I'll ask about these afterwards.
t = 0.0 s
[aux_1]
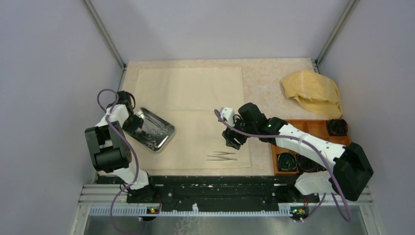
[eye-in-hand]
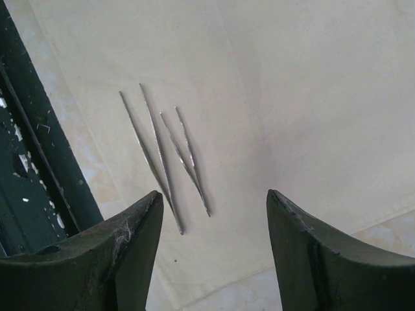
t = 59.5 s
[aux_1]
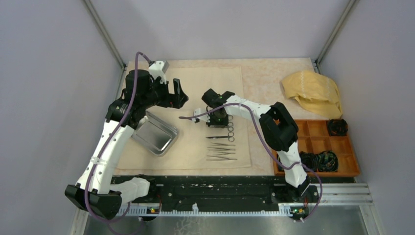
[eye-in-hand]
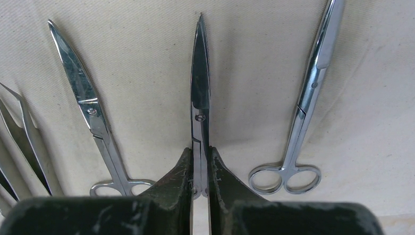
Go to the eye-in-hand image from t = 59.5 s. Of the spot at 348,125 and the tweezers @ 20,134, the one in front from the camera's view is the tweezers @ 20,134.
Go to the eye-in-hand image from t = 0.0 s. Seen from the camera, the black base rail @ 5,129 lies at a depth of twenty-seven centimetres.
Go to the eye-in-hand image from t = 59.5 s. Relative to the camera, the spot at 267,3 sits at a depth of ten centimetres.
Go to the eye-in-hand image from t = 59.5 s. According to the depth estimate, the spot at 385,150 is seventeen centimetres from the camera.
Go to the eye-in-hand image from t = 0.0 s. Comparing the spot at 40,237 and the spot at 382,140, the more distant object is the spot at 40,237.
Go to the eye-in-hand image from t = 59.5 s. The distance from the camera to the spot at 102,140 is fourteen centimetres.
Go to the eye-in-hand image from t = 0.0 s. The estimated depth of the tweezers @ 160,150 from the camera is twenty-six centimetres.
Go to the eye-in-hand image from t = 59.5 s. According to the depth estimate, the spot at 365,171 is nineteen centimetres from the camera.
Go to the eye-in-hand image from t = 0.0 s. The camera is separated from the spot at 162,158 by twenty-six centimetres.
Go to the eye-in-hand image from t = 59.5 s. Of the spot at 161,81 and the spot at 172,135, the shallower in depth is the spot at 161,81.
